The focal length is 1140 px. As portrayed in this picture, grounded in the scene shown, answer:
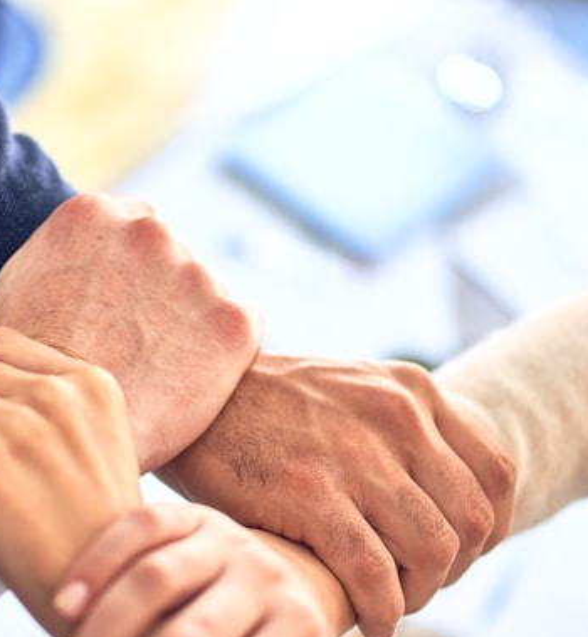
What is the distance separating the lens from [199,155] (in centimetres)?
148

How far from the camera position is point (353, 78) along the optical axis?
5.41ft

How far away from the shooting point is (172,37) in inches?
125

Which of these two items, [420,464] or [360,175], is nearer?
[420,464]

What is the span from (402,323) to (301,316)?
12 centimetres

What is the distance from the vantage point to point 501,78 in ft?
5.76

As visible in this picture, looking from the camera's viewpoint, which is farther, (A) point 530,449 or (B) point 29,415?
(A) point 530,449

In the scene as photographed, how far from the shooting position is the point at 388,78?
1.68 meters

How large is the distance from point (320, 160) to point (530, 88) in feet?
1.51

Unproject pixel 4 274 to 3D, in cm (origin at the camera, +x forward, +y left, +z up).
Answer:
(80, 20, 3)

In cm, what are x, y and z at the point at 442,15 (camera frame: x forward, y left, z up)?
(184, -23, 47)

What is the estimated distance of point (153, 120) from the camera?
114 inches

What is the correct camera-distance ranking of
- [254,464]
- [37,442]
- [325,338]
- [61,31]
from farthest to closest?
1. [61,31]
2. [325,338]
3. [254,464]
4. [37,442]

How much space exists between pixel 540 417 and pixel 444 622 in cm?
41

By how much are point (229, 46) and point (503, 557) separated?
2187 mm

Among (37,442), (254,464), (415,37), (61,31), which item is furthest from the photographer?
(61,31)

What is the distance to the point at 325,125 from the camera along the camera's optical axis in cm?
154

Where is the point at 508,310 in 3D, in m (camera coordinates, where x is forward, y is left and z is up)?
(1.42, -0.26, 0.01)

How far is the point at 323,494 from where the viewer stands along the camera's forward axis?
2.47 feet

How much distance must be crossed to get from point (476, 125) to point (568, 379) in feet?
2.76

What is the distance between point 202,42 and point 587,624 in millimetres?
2284

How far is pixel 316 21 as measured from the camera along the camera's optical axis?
3.22m

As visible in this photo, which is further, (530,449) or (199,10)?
(199,10)
